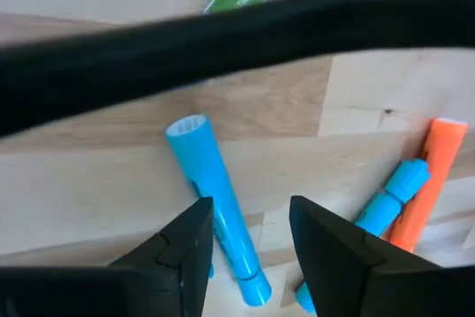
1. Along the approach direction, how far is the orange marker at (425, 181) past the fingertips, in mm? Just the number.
69
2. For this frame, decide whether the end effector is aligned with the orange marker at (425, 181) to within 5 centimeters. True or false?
false
